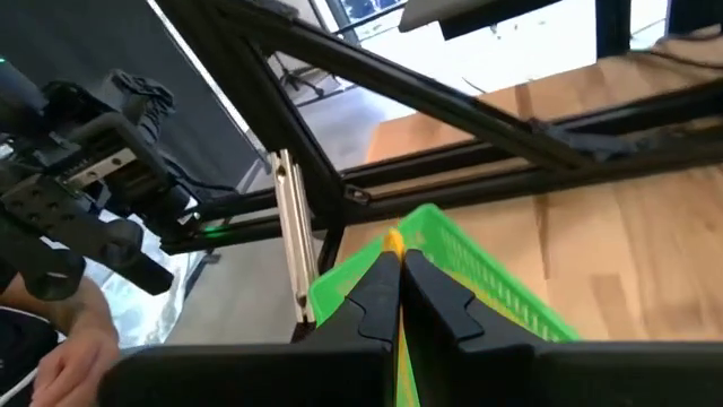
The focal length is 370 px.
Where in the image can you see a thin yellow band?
(393, 241)

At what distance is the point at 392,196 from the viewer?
362 millimetres

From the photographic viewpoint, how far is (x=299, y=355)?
34 mm

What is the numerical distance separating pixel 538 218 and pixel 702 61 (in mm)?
213

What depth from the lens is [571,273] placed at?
0.252 metres

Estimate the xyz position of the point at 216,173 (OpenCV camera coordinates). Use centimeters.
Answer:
(-94.0, -18.6, 225.9)

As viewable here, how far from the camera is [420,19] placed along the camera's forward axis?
0.559 m

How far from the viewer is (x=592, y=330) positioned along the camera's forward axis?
0.221 m

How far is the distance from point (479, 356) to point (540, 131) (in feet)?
0.850

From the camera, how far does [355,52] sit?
25.5cm

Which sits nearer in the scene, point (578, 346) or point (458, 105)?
point (578, 346)

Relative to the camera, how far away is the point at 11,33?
139.5 cm

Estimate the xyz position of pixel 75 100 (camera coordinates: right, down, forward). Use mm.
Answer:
(-286, -101, 353)

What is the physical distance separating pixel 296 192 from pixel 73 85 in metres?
0.248

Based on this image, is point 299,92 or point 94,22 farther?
point 299,92

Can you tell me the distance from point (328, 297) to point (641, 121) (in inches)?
11.32

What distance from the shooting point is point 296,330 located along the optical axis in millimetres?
319

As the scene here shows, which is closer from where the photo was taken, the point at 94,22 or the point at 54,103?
the point at 54,103
